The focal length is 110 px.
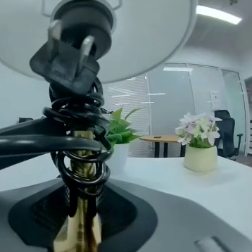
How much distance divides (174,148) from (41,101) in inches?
116.43

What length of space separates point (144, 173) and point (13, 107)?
83.62 inches

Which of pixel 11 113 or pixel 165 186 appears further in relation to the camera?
pixel 11 113

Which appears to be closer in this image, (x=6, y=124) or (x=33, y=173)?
(x=33, y=173)

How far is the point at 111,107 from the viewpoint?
2345 millimetres

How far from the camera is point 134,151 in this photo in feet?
7.613

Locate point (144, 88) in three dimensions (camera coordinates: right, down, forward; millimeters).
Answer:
(429, -806, 2347)

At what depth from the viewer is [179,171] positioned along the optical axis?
34.1 centimetres

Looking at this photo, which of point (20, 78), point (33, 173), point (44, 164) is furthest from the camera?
point (20, 78)

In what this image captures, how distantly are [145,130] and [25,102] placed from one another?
2.516 metres

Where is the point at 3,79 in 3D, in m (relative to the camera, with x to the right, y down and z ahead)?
(-1.880, -0.817, 0.870)

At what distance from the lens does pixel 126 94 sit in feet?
7.688

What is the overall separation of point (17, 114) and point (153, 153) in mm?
2799

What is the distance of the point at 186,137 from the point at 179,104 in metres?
2.262

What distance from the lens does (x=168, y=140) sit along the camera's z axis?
136.4 cm

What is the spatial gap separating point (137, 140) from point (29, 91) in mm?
2477

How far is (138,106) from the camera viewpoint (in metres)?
2.342

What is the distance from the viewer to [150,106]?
7.679 feet

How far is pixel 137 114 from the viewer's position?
2.341m

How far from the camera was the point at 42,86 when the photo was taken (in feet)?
5.953

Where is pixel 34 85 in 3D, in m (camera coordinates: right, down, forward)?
(-1.830, -0.891, 1.569)

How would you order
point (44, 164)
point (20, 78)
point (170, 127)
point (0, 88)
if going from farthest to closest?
point (170, 127) > point (20, 78) > point (0, 88) > point (44, 164)

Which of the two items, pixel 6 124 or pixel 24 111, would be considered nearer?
pixel 6 124
